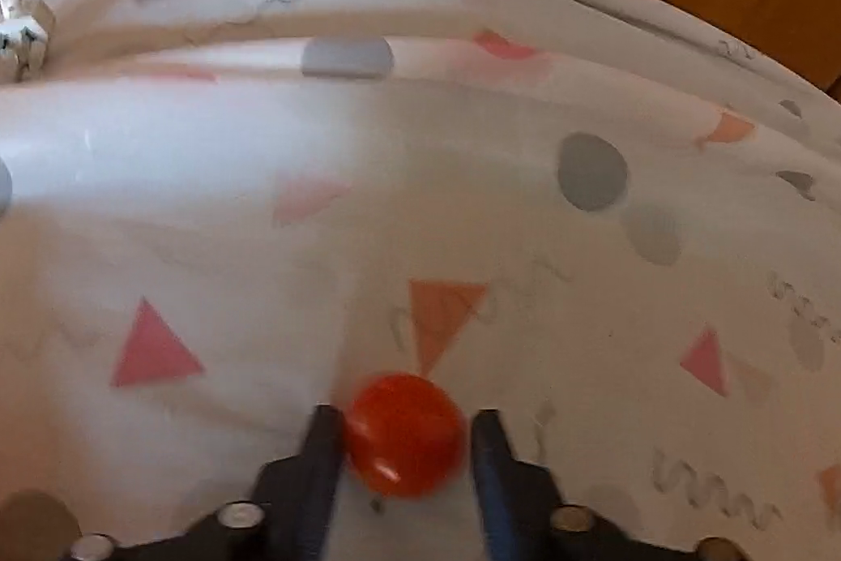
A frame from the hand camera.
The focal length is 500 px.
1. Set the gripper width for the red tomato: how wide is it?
Around 1.1 inches across.
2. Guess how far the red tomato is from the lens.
Around 4.1 inches.
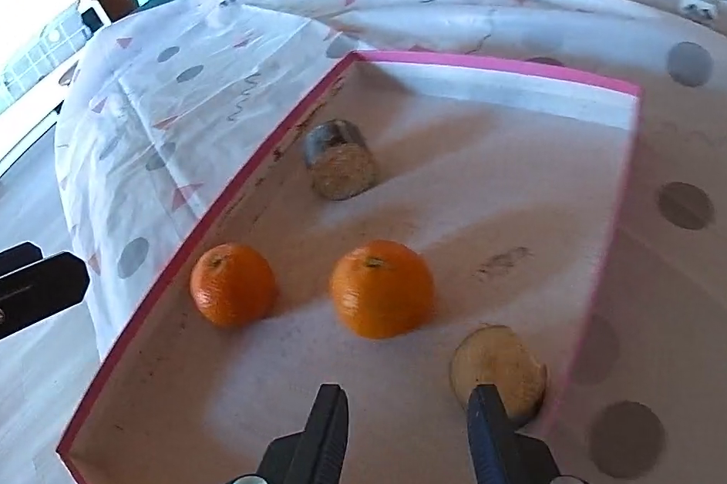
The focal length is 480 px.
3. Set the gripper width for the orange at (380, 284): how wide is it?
Around 1.6 inches across.
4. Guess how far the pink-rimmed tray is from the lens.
Around 9.5 inches.
